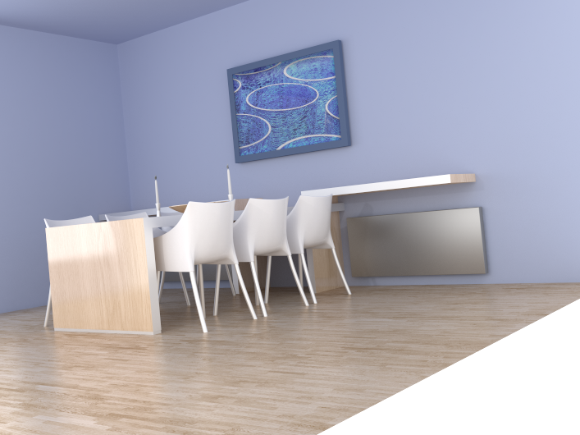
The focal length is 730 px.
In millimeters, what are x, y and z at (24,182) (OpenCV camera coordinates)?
(-2538, -332, 6816)

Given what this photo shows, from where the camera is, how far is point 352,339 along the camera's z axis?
3.70 meters

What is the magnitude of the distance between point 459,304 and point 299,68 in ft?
9.07

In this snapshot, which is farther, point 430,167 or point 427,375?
point 430,167

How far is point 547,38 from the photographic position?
5252 millimetres

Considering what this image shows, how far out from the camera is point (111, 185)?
25.2 ft

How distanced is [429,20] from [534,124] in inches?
46.2

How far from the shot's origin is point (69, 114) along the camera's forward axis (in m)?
7.30

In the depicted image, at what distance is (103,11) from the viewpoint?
6.66 meters

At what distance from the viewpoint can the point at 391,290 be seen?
573 centimetres

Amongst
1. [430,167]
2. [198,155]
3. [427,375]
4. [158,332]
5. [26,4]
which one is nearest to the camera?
[427,375]

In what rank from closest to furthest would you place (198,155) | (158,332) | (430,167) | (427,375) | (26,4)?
(427,375)
(158,332)
(430,167)
(26,4)
(198,155)

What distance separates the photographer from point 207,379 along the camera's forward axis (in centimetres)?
303

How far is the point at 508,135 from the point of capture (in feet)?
17.9

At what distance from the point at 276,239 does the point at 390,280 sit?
141 centimetres

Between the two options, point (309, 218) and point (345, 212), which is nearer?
point (309, 218)

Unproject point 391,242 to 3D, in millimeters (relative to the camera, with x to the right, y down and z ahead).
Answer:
(824, 203, 5975)

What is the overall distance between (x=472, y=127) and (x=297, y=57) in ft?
5.61

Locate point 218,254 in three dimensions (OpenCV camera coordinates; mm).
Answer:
(-456, 238, 4624)

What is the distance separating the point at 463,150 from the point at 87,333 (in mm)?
3096

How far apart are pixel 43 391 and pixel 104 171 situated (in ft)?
15.8

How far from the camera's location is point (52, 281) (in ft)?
16.3

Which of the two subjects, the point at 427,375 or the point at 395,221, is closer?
the point at 427,375
